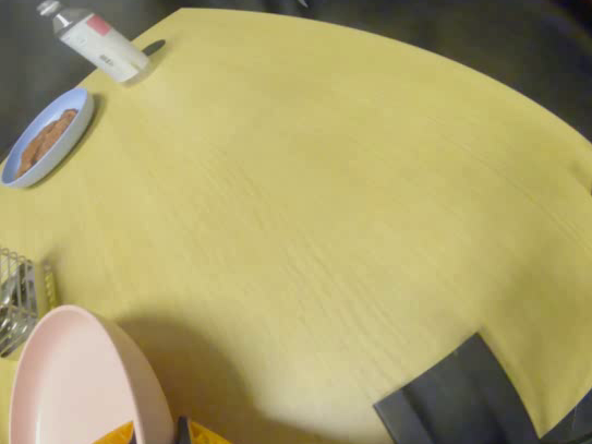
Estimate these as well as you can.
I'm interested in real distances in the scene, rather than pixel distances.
spatial distance point <104, 278> to point <244, 239>: 0.129 m
depth at point <104, 278>: 0.257 m
depth to point <291, 66>: 0.326 m
camera-to-point <205, 204> distance: 0.263 m
point <244, 239> distance from viewpoint: 0.235 m
shallower of point <11, 224> and point <354, 61>: point <354, 61>
point <354, 61> to point <205, 204> straight line: 0.211 m
